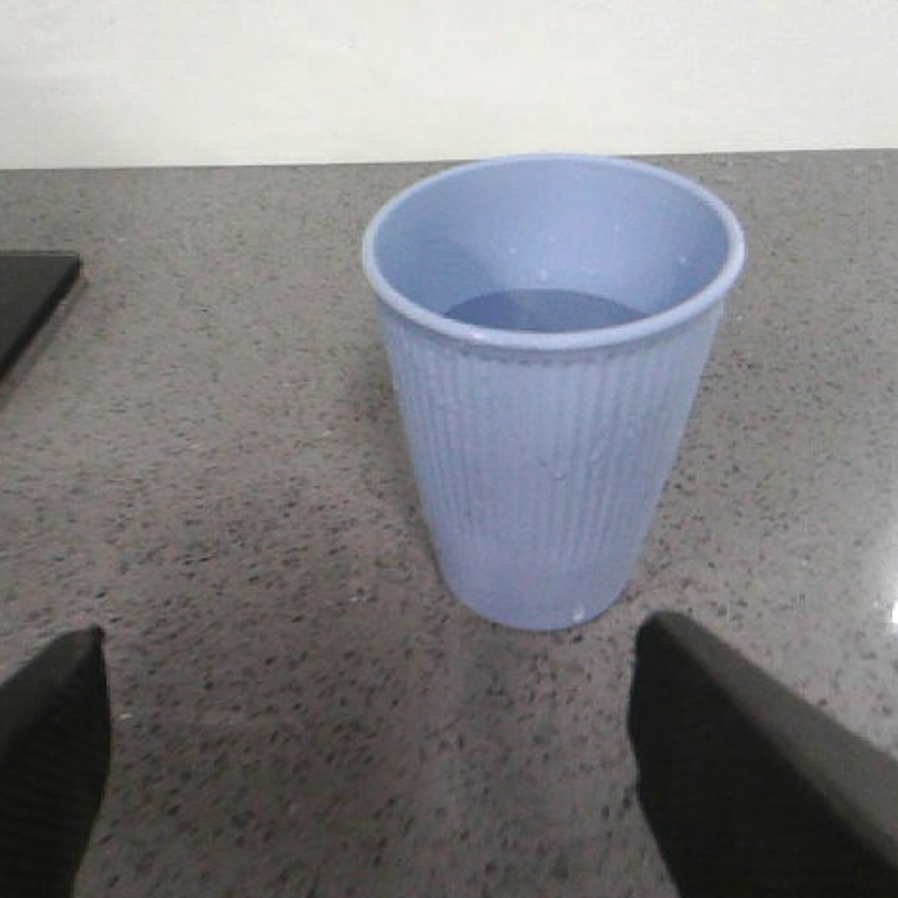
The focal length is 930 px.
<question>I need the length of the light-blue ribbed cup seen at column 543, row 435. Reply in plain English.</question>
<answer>Physically, the light-blue ribbed cup seen at column 543, row 435 is about 115 millimetres in length.</answer>
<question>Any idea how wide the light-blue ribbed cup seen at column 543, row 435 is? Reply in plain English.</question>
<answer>Width-wise, the light-blue ribbed cup seen at column 543, row 435 comes in at 72 millimetres.</answer>
